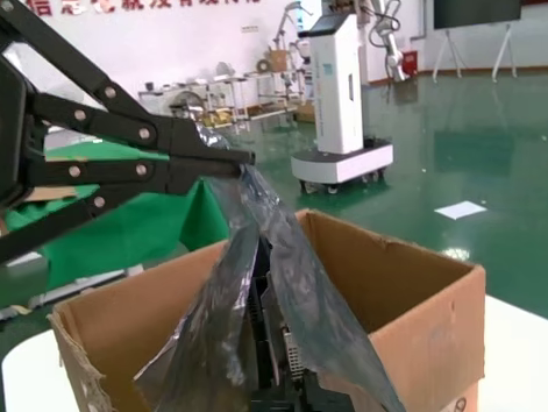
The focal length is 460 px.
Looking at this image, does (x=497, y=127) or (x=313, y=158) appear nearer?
(x=313, y=158)

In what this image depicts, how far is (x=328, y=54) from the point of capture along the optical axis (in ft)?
9.651

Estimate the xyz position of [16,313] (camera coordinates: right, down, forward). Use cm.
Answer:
(-127.3, 53.4, 222.7)

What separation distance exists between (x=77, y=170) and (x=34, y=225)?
0.029 meters

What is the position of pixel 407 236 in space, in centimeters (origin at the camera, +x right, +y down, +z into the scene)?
(71.9, 16.7, 245.2)

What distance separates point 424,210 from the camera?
108.81 inches

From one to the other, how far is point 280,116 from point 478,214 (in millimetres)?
3576

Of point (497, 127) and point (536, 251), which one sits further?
point (497, 127)

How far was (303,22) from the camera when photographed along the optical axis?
5.899 m

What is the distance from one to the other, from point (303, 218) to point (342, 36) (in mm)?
2627

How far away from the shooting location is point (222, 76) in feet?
18.991

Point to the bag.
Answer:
(241, 315)

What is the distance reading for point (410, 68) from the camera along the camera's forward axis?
695.5cm

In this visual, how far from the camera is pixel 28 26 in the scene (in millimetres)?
187

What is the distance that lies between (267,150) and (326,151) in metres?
1.552

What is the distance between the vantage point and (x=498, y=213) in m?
2.574

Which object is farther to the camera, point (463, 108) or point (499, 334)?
point (463, 108)

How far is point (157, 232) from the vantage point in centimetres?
138.6
